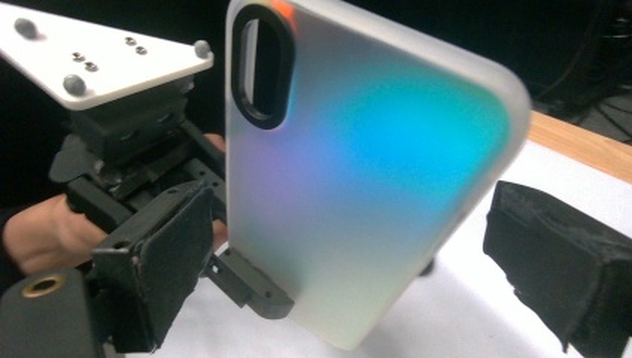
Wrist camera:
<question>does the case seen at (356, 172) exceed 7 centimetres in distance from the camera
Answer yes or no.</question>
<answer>yes</answer>
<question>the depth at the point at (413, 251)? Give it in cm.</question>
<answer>approximately 10 centimetres</answer>
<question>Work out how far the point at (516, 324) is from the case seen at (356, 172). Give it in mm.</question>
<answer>approximately 238 millimetres</answer>
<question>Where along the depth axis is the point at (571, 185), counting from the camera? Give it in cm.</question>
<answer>approximately 34 centimetres</answer>
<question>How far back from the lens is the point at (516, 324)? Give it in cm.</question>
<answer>approximately 25 centimetres</answer>
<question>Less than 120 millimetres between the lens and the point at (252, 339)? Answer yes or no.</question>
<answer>no</answer>
